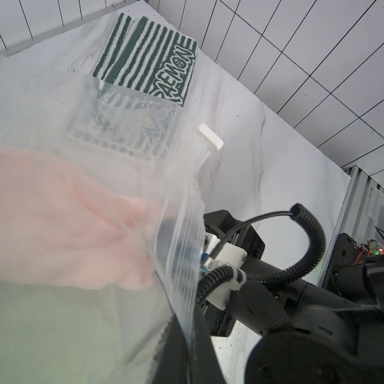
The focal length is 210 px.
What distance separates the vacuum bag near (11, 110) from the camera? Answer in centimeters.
Roughly 33.2cm.
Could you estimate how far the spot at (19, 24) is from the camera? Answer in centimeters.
38.5cm from the camera.
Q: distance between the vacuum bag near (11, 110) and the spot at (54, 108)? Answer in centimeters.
Roughly 6.4cm.
